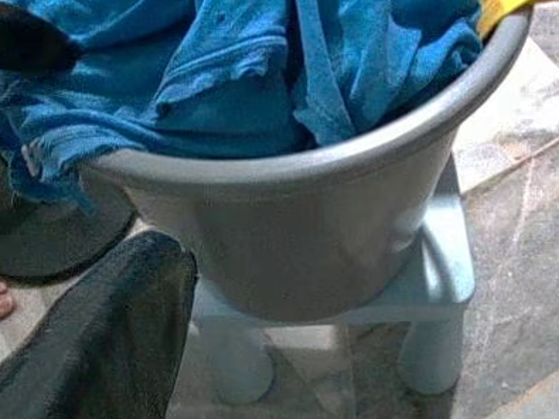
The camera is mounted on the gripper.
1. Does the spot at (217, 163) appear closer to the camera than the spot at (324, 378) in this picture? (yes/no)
Yes.
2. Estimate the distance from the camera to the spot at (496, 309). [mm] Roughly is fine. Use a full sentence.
Looking through the camera, the spot at (496, 309) is about 815mm away.
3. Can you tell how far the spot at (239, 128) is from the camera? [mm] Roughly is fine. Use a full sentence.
Relative to the camera, the spot at (239, 128) sits at a depth of 298mm.
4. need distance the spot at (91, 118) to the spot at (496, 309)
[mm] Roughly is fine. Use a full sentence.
The spot at (496, 309) lies at a distance from the spot at (91, 118) of about 693mm.
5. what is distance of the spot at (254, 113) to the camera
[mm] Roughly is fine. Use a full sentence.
The camera sees the spot at (254, 113) at a depth of 296mm.
